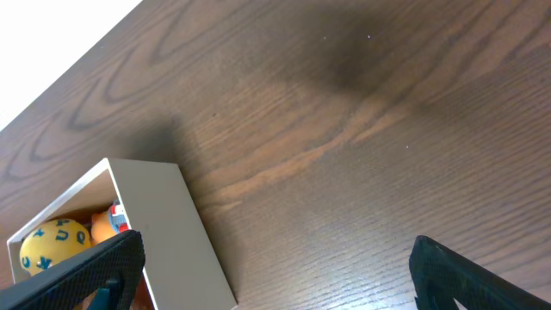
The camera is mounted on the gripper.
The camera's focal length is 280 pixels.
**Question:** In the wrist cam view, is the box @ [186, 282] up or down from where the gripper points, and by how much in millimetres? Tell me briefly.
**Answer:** 149 millimeters down.

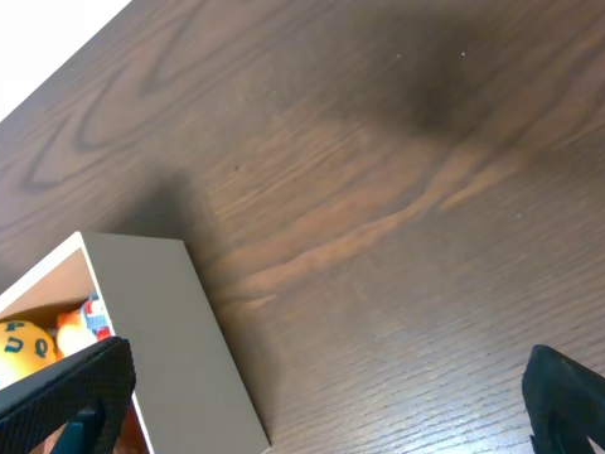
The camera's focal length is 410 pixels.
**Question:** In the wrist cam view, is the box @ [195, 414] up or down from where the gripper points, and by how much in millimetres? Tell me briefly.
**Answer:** 149 millimeters down.

